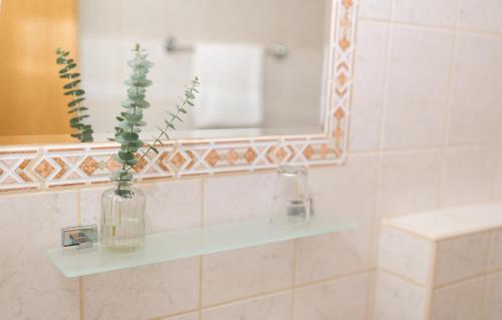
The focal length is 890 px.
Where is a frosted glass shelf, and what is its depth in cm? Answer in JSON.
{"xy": [189, 245], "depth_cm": 144.7}
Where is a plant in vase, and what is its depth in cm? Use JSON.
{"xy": [130, 155], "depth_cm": 137.2}
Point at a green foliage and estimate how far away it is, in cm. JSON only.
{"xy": [136, 116], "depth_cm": 137.1}
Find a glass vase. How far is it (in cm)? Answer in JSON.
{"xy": [122, 218], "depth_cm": 139.4}
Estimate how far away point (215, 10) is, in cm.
153.9
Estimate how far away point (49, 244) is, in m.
1.389
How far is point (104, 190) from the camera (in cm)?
142.4
